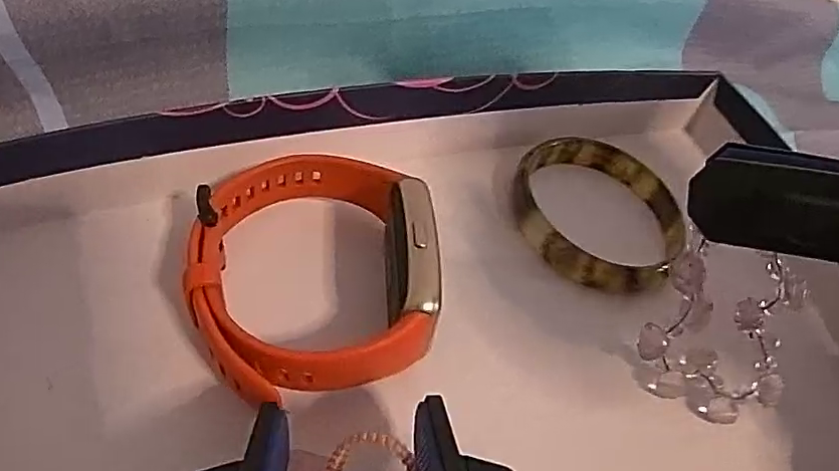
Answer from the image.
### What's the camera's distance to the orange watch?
13.2 centimetres

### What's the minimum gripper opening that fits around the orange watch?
5.9 centimetres

